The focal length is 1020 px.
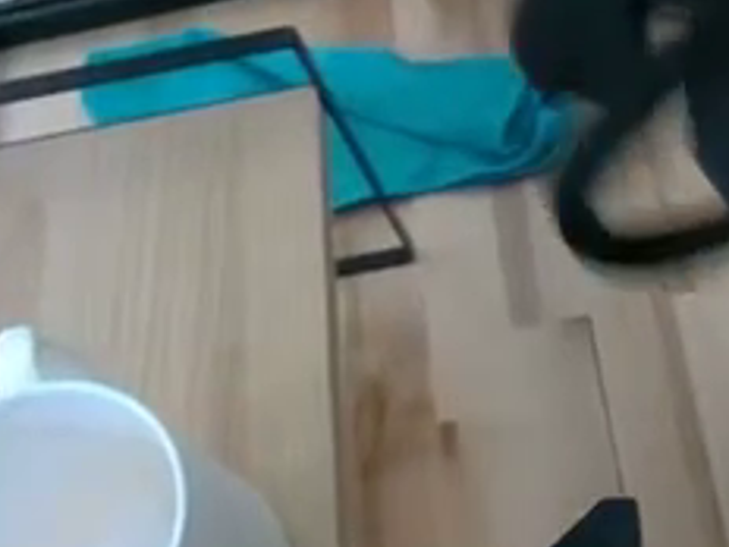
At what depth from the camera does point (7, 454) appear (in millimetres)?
322

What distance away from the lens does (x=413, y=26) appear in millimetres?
668

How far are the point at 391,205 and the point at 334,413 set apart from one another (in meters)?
0.223

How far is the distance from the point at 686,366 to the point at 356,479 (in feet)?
0.587

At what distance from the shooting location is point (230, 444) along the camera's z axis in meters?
0.391

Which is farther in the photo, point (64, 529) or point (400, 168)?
point (400, 168)

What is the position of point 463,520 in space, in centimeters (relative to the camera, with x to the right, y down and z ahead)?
(4.8, 12.2, 50.1)

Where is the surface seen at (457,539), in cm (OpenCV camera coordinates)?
(4.5, 13.0, 49.7)

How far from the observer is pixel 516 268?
22.04 inches

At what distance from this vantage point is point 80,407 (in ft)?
1.035

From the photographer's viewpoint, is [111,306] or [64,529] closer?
[64,529]

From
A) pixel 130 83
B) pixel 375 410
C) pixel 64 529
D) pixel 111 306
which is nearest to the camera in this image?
pixel 64 529

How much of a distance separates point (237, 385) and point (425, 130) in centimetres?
25.1

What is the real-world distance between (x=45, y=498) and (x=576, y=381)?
0.275 metres

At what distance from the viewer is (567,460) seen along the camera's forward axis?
0.498m

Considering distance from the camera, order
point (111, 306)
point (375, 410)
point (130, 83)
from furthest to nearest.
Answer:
point (130, 83), point (375, 410), point (111, 306)

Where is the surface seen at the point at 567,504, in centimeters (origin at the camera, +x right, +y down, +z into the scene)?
(9.8, 11.3, 48.8)

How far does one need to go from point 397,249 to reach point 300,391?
20.5 cm

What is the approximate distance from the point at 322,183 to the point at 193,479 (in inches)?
6.88

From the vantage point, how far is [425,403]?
0.538m

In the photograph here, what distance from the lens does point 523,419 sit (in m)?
0.516

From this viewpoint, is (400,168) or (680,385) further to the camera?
(400,168)

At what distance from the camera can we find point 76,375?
13.90 inches
